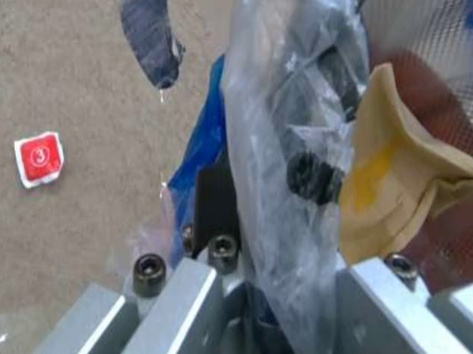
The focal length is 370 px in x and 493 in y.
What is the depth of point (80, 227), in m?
0.40
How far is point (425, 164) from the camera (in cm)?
17.6
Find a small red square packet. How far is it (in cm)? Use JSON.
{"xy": [39, 159], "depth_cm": 40.7}
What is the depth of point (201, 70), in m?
0.51
